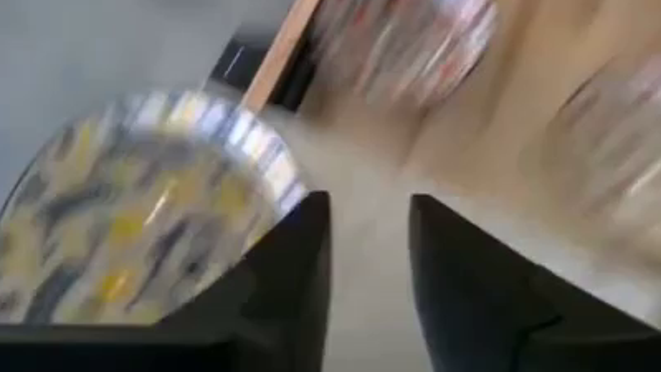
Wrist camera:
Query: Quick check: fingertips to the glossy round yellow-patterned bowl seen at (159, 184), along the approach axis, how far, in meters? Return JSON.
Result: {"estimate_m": 0.104}
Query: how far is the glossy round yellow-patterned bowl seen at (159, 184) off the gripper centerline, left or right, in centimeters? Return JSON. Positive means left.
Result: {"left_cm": 8.2}
